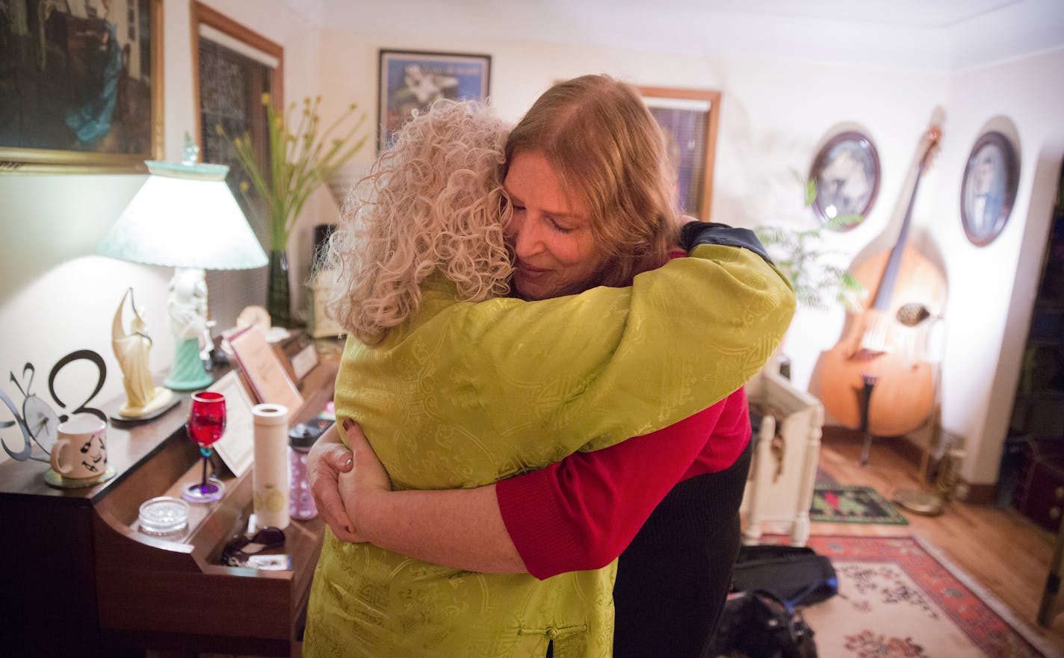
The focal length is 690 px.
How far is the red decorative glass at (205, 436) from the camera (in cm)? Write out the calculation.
Edge pixels: (208, 391), (202, 503)
Actual size: about 24.5 cm
Size in pixels = sqrt((208 - 202)^2 + (503 - 391)^2) = 112 px
Distance from the camera = focal length * actual size / size in pixels = 690 * 24.5 / 112 = 150.9 cm
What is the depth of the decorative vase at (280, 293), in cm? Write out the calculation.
Edge pixels: (277, 250), (279, 325)
Actual size: about 30.5 cm
Size in pixels = sqrt((279 - 277)^2 + (325 - 250)^2) = 75 px
Distance from the camera = focal length * actual size / size in pixels = 690 * 30.5 / 75 = 280.6 cm
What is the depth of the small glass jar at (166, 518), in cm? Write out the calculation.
Edge pixels: (138, 515), (189, 515)
Actual size: about 10.6 cm
Size in pixels = 189 - 138 = 51 px
Distance from the camera = focal length * actual size / size in pixels = 690 * 10.6 / 51 = 143.4 cm
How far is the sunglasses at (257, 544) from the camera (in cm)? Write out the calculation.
Edge pixels: (221, 558), (285, 533)
Actual size: about 14.9 cm
Size in pixels = sqrt((285 - 221)^2 + (558 - 533)^2) = 69 px
Distance from the camera = focal length * actual size / size in pixels = 690 * 14.9 / 69 = 149.0 cm
